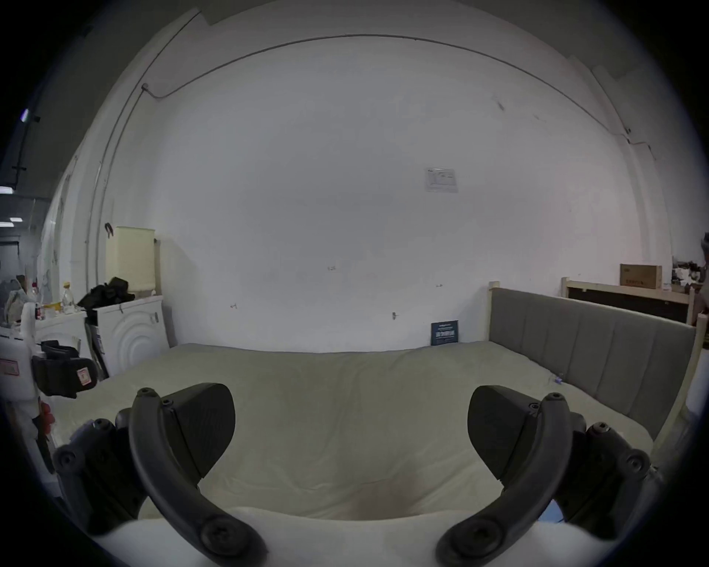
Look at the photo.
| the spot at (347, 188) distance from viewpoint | 44.1 inches. |
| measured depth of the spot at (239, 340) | 46.4 inches. |
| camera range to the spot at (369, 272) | 45.3 inches. |
